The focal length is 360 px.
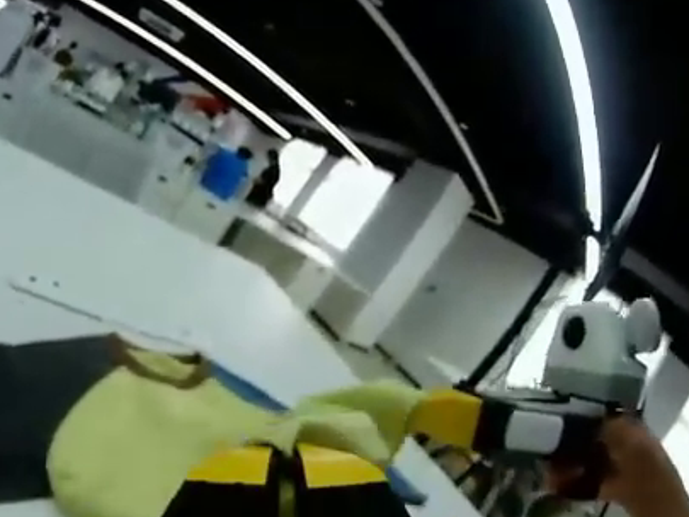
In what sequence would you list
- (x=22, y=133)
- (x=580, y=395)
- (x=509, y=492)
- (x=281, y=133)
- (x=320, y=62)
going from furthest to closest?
(x=281, y=133) > (x=320, y=62) > (x=509, y=492) > (x=22, y=133) > (x=580, y=395)

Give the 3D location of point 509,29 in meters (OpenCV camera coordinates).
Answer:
(1.235, -1.620, 1.989)

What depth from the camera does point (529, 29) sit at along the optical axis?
1.861 m

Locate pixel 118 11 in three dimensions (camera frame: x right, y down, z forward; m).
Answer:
(-3.421, -4.262, 4.034)

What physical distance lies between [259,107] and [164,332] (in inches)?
257.04

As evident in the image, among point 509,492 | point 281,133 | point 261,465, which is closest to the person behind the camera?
point 261,465

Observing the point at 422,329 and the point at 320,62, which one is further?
the point at 422,329

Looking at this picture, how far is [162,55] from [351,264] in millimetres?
4832

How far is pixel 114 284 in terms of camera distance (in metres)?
0.438

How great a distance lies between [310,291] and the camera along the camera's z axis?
328.8 centimetres

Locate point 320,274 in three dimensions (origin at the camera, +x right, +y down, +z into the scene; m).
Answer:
(-0.215, 0.145, 3.277)

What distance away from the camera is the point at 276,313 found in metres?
0.861

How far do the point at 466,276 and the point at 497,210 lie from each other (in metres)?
1.026

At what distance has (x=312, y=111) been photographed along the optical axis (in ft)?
17.269

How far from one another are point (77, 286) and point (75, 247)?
11.9 cm

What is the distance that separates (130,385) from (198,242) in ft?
2.413

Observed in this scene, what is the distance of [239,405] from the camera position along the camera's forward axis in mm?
388

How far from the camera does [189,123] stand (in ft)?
17.828

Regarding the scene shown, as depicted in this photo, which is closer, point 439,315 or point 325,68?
point 325,68

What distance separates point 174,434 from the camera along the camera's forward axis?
27.3cm

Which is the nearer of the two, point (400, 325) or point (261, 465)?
point (261, 465)

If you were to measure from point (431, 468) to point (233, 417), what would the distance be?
0.447 metres

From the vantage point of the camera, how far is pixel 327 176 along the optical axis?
20.205ft
